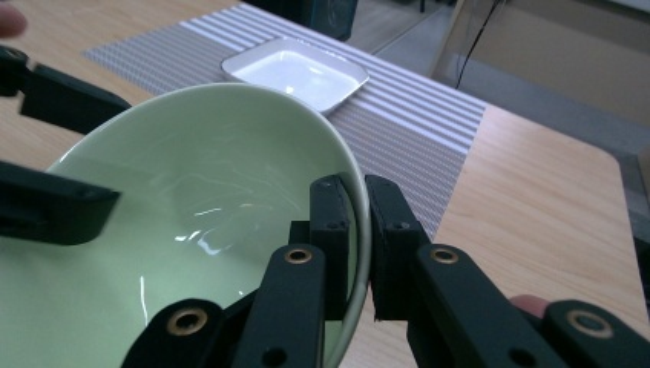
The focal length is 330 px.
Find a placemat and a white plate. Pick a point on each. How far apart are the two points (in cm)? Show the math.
Placemat: pixel (407, 120), depth ≈ 41.2 cm
White plate: pixel (285, 65), depth ≈ 45.4 cm
Offset across the image ≈ 17.6 cm
Depth offset = 45.4 - 41.2 = 4.2 cm
Total distance = √(offset across the image² + depth offset²) = √(17.6² + 4.2²) = 18.1 cm
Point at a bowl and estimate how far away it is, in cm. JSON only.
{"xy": [213, 155], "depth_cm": 13.4}
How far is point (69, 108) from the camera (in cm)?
15.0
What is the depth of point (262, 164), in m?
0.133
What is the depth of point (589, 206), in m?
0.354
